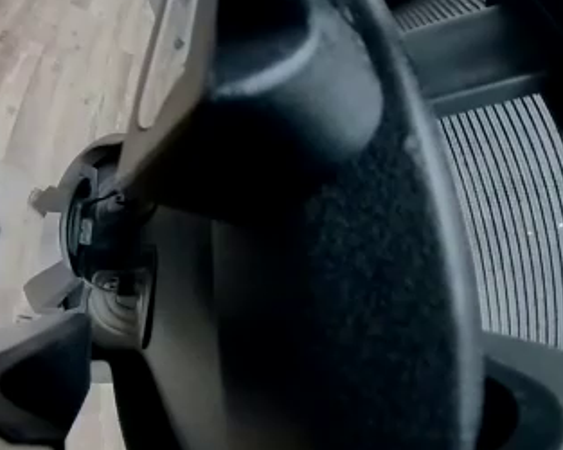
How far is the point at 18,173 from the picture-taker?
1.938ft

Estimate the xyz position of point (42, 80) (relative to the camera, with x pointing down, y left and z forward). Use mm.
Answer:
(-505, 835, 643)

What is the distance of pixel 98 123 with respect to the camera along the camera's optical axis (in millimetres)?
832

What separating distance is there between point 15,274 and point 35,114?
540 millimetres

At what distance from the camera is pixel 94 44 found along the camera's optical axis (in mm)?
813

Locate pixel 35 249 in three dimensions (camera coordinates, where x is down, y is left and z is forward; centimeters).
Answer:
(9.8, 74.4, 62.6)

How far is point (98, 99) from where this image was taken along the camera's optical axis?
0.83 m

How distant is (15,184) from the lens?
1.911ft

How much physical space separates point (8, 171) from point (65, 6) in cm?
78.9

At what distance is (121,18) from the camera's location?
92.7 centimetres

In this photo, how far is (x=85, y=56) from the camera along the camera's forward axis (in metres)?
0.78

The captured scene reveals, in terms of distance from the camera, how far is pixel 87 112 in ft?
2.60

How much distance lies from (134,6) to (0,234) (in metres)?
1.27

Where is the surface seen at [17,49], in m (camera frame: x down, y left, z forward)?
(-0.609, 0.913, 0.550)

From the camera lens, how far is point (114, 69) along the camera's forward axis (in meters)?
0.89
